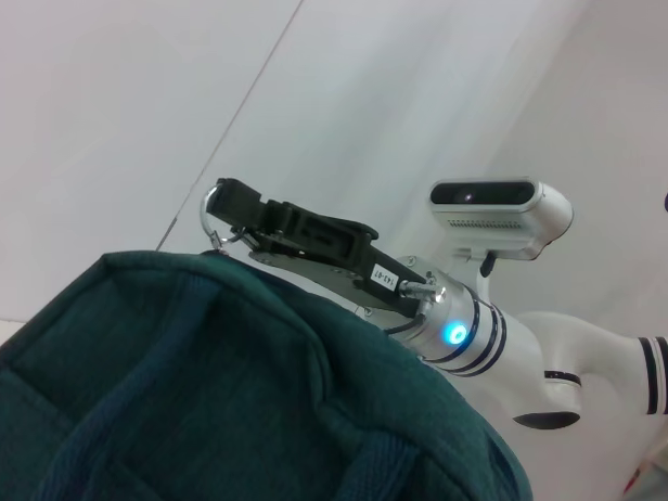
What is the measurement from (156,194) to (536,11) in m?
1.067

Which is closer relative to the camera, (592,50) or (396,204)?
(396,204)

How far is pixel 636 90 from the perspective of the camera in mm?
1720

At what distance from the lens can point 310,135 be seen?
872mm

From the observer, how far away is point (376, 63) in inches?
36.57

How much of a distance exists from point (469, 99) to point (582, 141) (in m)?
0.545

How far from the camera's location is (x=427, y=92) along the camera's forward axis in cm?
113.9

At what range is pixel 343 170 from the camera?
3.316 ft

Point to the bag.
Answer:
(197, 395)

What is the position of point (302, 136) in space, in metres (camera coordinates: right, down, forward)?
(-0.041, -0.148, 0.852)

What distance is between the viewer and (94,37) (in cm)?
51.3

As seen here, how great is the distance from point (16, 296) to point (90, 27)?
0.241 metres

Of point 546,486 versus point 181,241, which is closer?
point 181,241

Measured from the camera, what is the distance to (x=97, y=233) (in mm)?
623

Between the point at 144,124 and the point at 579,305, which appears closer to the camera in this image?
the point at 144,124

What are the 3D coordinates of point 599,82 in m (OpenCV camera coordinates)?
(0.687, -0.435, 1.750)

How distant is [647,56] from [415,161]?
2.808 feet

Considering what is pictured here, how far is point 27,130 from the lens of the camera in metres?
0.503
